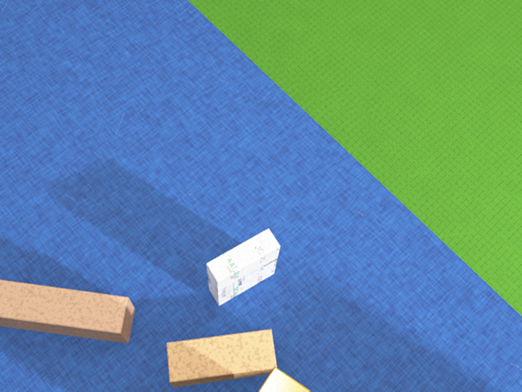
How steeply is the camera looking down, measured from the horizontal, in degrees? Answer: 67°
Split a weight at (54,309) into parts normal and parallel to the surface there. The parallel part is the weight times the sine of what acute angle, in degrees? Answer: 0°
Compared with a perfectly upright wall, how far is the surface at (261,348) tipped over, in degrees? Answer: 90°
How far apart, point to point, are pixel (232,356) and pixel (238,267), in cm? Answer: 7.1 cm
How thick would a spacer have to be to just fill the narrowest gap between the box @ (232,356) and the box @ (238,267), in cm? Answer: 3.0 cm
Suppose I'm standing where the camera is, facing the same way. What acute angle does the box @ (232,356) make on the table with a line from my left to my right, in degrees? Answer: 8°
